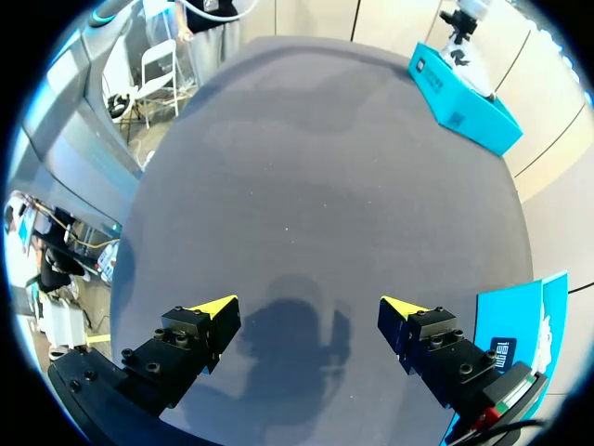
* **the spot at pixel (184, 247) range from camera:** 0.235m
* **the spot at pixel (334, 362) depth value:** 0.200m
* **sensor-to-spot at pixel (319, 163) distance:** 0.292m
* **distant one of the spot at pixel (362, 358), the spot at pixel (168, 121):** The spot at pixel (168, 121)
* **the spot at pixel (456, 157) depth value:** 0.334m
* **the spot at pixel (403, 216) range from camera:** 0.271m
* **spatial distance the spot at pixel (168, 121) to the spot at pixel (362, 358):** 2.242m
